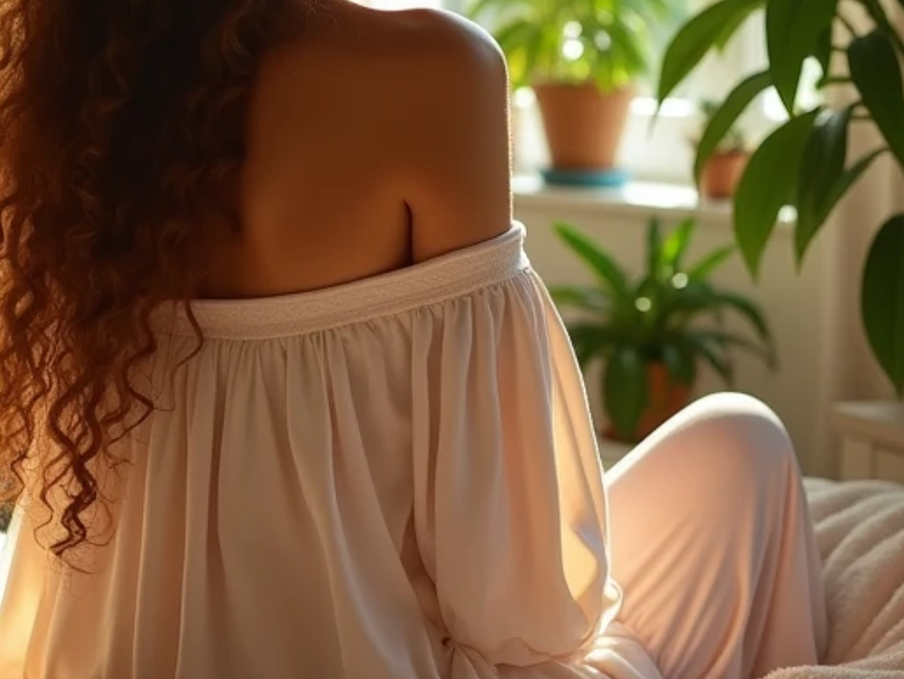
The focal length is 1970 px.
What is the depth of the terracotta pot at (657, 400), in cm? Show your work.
Opposite edges: (604, 438), (676, 378)
Real size ~ 15.7 cm
Apparent size = sqrt((676 - 604)**2 + (438 - 378)**2) = 94 px
Depth = focal length * real size / apparent size = 1970 * 15.7 / 94 = 329.0 cm
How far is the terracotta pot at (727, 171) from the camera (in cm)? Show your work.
Opposite edges: (734, 146), (712, 202)
Real size ~ 10.7 cm
Apparent size = sqrt((734 - 712)**2 + (202 - 146)**2) = 60 px
Depth = focal length * real size / apparent size = 1970 * 10.7 / 60 = 351.3 cm
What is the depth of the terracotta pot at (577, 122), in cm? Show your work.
Opposite edges: (534, 94), (633, 94)
Real size ~ 18.4 cm
Apparent size = 633 - 534 = 99 px
Depth = focal length * real size / apparent size = 1970 * 18.4 / 99 = 366.1 cm
